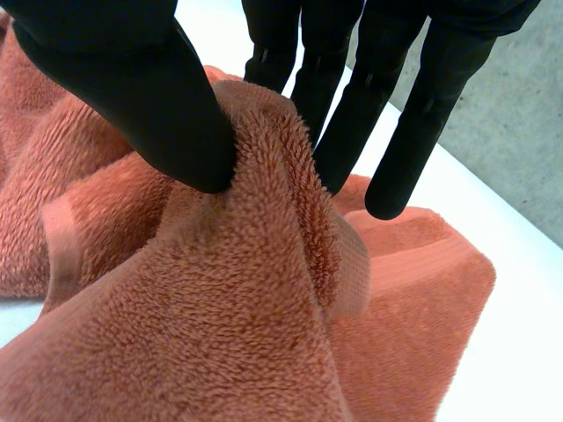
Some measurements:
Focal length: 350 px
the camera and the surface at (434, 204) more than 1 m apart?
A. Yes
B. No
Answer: B.
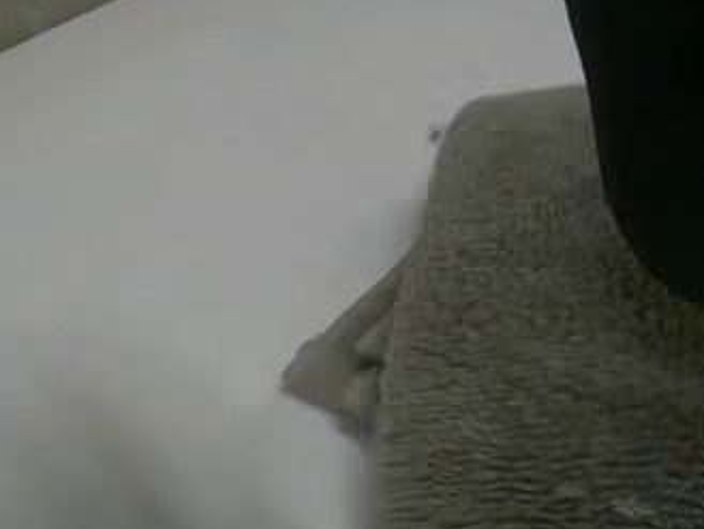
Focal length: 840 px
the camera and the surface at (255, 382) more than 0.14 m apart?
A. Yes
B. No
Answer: A.
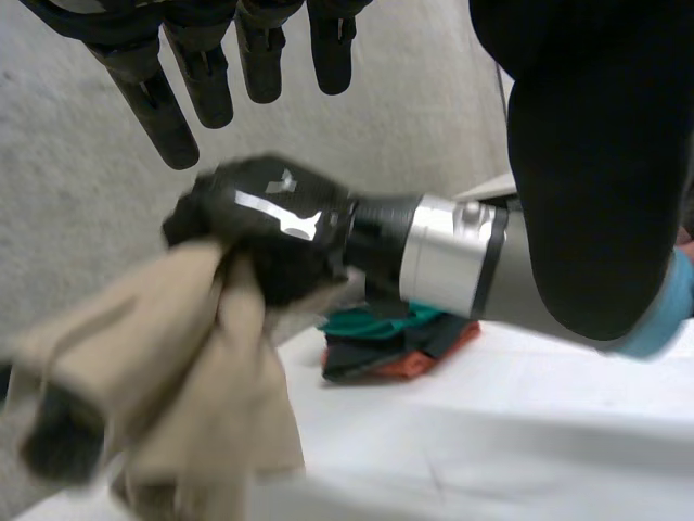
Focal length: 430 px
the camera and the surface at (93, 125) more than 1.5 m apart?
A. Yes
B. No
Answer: B.
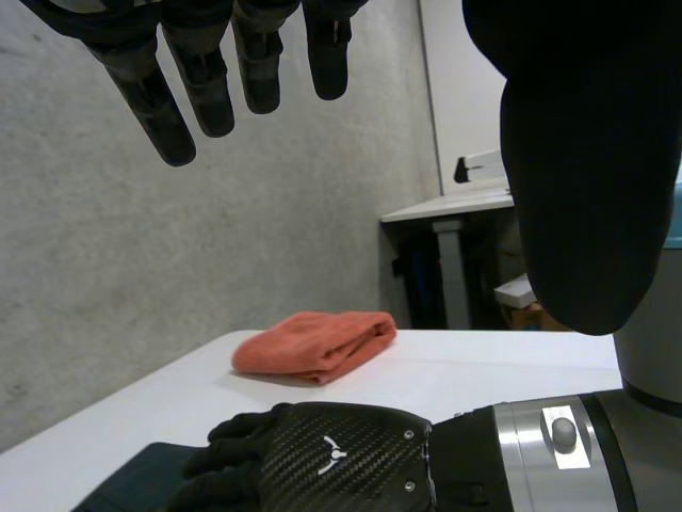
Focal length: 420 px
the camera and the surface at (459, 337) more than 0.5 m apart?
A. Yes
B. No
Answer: A.
